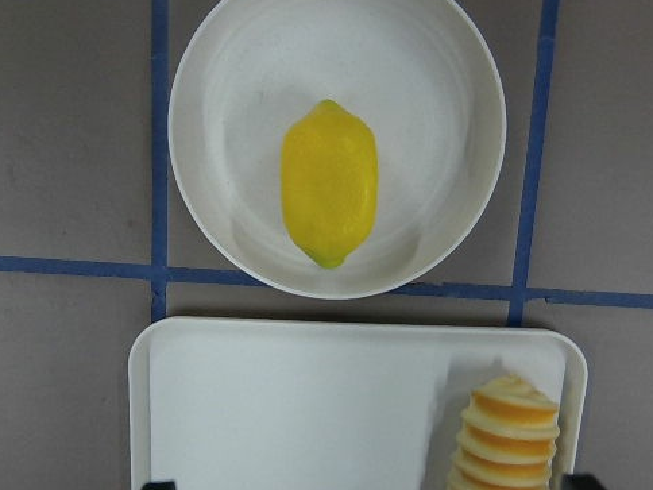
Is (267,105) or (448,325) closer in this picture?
(267,105)

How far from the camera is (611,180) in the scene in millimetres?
403

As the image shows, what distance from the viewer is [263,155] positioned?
0.391 m

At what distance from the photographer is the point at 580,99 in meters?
0.393

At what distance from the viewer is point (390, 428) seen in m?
0.430

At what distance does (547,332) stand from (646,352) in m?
0.076

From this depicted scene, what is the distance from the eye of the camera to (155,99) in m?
0.387

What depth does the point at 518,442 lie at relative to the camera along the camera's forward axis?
38.8cm

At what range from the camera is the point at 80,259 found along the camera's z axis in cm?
40.4

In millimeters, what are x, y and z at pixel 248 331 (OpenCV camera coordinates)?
(-52, 57, 414)

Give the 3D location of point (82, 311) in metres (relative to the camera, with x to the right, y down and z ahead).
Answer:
(-0.161, 0.044, 0.411)

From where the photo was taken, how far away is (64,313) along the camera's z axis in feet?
1.348

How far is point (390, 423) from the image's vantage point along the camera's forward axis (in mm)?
429

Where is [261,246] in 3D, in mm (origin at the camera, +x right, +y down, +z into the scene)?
(-41, 1, 397)

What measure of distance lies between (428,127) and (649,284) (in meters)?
0.182

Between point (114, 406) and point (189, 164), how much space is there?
0.583 ft

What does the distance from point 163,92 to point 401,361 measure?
230mm

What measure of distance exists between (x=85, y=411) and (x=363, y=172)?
0.255 meters

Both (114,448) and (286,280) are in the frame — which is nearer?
(286,280)

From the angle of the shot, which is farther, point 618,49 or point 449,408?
point 449,408

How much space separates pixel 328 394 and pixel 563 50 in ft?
0.868
